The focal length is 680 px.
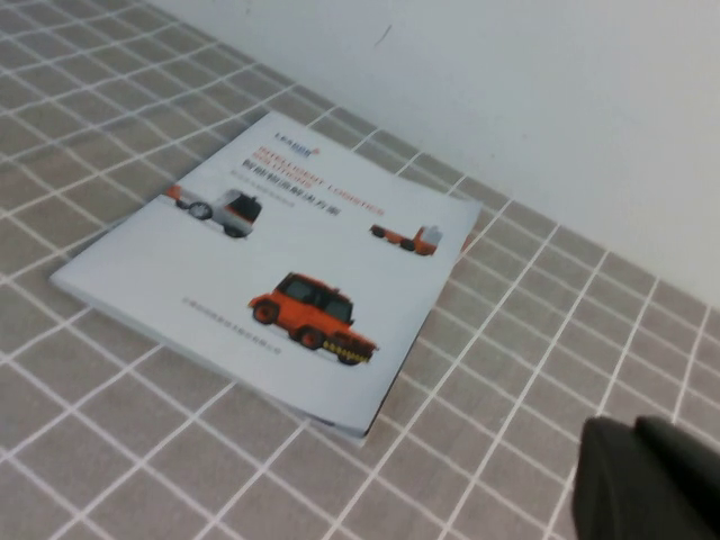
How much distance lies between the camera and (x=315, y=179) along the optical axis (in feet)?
1.883

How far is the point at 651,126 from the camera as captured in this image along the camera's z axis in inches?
21.71

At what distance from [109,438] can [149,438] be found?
0.020 m

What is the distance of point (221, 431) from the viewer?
0.379 m

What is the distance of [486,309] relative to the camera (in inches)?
20.53

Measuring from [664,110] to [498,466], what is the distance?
1.037 ft

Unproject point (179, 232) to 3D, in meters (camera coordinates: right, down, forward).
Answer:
(-0.125, -0.037, 0.479)

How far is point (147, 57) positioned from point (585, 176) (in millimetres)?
412

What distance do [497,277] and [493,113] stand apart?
0.159 meters

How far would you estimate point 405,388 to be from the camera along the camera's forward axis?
440 millimetres

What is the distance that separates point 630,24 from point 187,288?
0.379 m

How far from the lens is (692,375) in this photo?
53.5 cm

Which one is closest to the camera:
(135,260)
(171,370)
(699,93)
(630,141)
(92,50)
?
(171,370)

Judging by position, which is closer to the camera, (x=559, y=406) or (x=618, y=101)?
(x=559, y=406)

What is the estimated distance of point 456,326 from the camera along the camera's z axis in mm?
497

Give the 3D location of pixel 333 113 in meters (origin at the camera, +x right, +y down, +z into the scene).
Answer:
(-0.024, -0.167, 0.666)

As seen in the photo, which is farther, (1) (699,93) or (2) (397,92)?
(2) (397,92)

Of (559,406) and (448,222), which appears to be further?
(448,222)

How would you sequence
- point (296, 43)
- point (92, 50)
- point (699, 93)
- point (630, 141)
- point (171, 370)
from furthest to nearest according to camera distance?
point (296, 43), point (92, 50), point (630, 141), point (699, 93), point (171, 370)

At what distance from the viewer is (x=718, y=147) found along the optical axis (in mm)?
535

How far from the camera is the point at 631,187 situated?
58.8 centimetres

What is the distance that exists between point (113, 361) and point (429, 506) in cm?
19.7

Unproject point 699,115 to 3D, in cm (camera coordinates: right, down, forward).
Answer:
(26.2, -13.0, 52.9)
